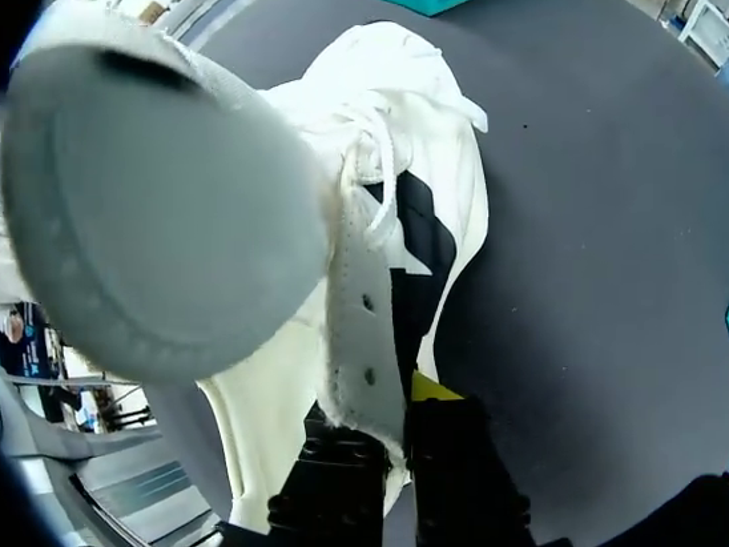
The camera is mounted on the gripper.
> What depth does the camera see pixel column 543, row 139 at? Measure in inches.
6.2 in
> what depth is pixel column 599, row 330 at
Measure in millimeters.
136 mm
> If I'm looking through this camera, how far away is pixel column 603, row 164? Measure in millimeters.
139 mm
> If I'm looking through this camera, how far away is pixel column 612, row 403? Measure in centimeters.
12.5 cm
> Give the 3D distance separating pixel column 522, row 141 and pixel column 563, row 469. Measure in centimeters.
25.4 cm
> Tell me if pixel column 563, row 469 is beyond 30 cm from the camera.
Nope
